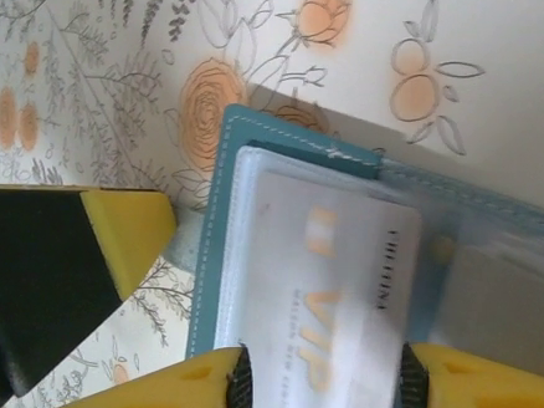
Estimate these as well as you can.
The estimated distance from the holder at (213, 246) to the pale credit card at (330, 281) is 5.1 cm.
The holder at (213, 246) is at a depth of 15.6 cm.
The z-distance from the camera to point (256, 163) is 13.8 cm.
